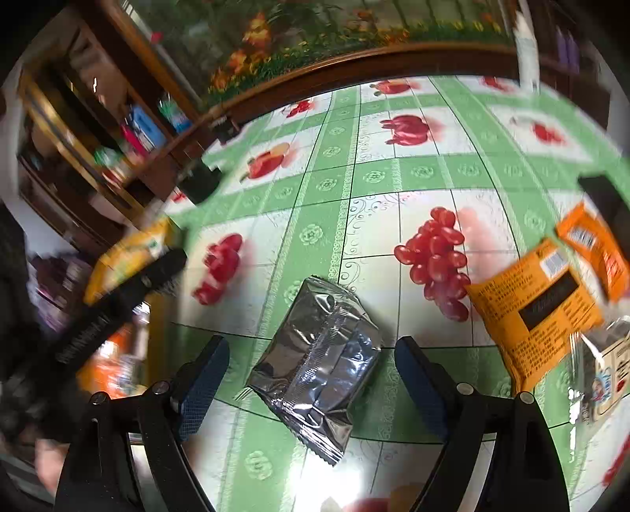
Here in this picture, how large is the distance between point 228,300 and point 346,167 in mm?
188

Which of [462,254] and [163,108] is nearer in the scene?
[462,254]

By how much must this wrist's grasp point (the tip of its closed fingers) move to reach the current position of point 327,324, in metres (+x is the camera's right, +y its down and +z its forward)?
(0.008, -0.007, 0.006)

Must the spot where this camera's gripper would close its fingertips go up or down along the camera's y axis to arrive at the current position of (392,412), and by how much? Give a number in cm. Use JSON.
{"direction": "down", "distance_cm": 4.6}

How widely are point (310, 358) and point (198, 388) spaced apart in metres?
0.063

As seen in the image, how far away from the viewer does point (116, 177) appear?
4.391ft

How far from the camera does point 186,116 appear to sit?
3.489 ft

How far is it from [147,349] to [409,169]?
31.3 cm

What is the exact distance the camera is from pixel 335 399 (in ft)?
0.361

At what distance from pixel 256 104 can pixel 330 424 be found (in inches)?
52.34

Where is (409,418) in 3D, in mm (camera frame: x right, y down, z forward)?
(57, 85, 114)

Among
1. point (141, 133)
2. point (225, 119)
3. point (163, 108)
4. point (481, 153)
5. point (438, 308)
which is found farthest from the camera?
point (141, 133)

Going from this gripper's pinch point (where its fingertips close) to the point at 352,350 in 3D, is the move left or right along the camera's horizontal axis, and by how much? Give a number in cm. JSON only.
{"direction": "right", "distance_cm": 2.1}

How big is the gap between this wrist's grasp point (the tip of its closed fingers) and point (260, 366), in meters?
0.036

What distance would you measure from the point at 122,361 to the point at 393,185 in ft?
1.145

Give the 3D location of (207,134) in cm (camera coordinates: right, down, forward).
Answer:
(-61.3, -81.4, 117.0)

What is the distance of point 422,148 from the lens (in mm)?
224

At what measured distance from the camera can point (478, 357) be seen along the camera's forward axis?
0.113m

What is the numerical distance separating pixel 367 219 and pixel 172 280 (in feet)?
0.530

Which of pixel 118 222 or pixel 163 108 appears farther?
pixel 118 222

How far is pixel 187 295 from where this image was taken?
251 millimetres

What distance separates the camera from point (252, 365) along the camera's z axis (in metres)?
0.173

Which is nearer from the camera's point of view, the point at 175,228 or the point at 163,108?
the point at 175,228

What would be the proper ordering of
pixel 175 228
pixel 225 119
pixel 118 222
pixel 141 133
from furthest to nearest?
pixel 118 222
pixel 141 133
pixel 225 119
pixel 175 228

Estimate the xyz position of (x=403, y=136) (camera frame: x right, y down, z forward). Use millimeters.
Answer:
(113, -167, 249)

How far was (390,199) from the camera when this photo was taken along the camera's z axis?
0.202 m

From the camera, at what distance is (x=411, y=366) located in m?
0.093
